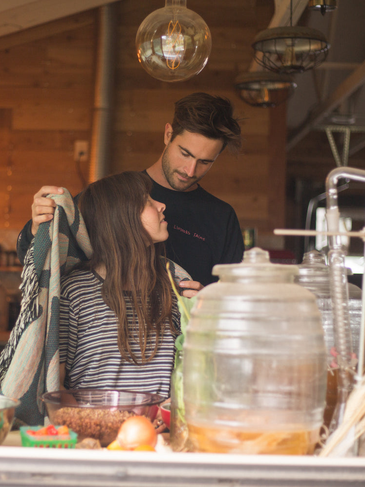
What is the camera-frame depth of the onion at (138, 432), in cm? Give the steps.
Edge pixels: (116, 437), (156, 437)
Actual size parallel to the image plane ~ 7.1 cm
Apparent size = 156 - 116 = 40 px
Focal length ~ 650 px
Distance from the camera = focal length * actual size / apparent size = 650 * 7.1 / 40 = 115.4 cm
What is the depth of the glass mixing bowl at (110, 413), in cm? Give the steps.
Edge pixels: (41, 396), (164, 400)
Actual size parallel to the image plane ~ 24.7 cm
Apparent size = sqrt((164 - 41)**2 + (400 - 396)**2) = 123 px
Distance from the camera = focal length * actual size / apparent size = 650 * 24.7 / 123 = 130.5 cm
